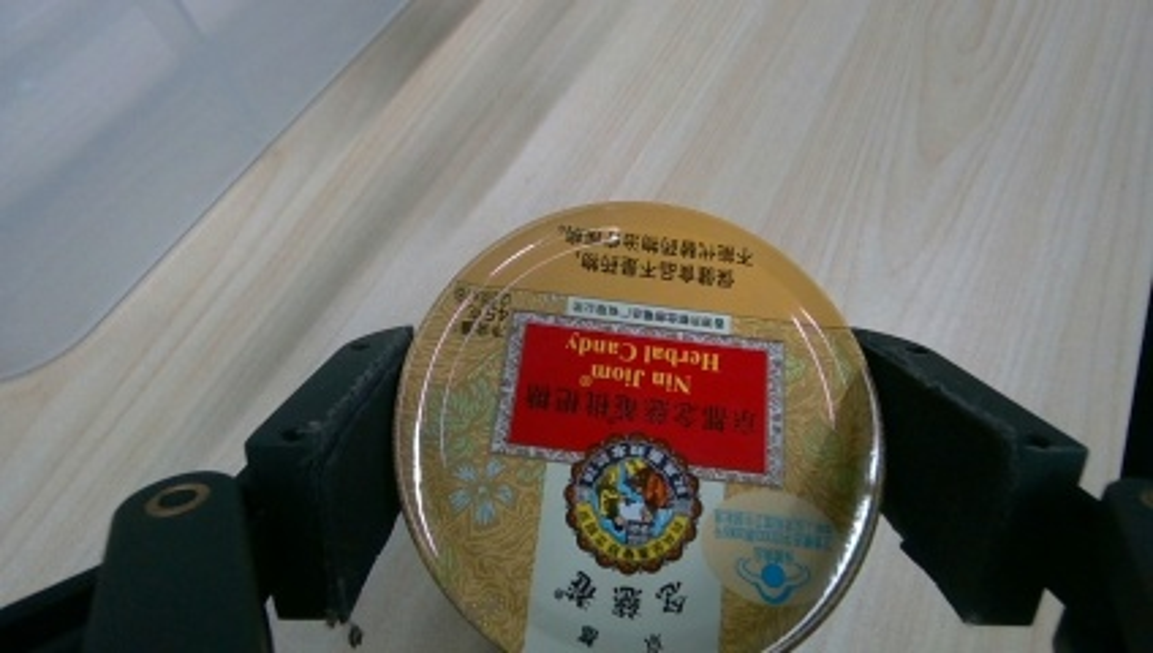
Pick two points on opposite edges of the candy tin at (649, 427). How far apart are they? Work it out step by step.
Actual size: about 6.3 cm
Opposite edges: (398, 427), (876, 427)
Size in the image = 876 - 398 = 478 px
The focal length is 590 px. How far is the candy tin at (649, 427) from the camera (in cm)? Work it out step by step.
Distance = focal length * actual size / size in the image = 590 * 6.3 / 478 = 7.8 cm
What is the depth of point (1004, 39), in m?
0.202
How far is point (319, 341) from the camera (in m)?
0.148
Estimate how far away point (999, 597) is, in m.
0.068
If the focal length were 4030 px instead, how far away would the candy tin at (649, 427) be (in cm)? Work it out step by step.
Distance = focal length * actual size / size in the image = 4030 * 6.3 / 478 = 53.1 cm
